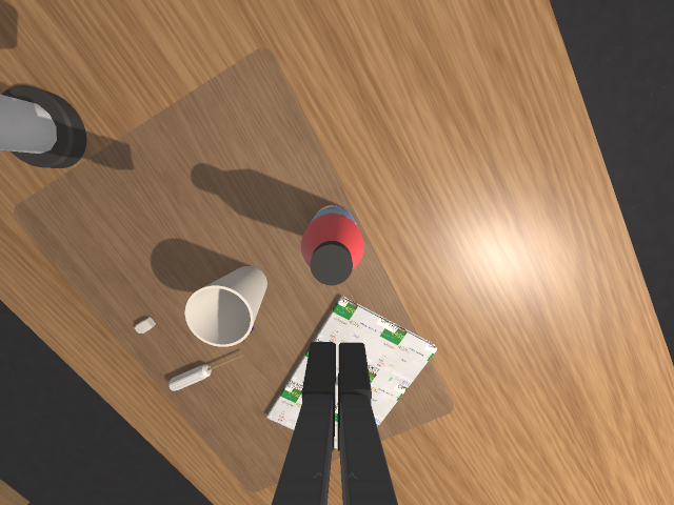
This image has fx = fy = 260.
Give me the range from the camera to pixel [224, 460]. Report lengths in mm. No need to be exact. 464
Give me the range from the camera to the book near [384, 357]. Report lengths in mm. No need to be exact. 398
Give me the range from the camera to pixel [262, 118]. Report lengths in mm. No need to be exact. 321
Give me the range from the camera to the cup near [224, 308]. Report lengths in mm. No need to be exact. 338
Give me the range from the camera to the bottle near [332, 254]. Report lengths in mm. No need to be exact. 180
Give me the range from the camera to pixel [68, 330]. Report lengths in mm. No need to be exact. 397
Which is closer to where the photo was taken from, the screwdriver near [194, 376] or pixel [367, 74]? pixel [367, 74]
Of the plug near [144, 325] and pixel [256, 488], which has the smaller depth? plug near [144, 325]
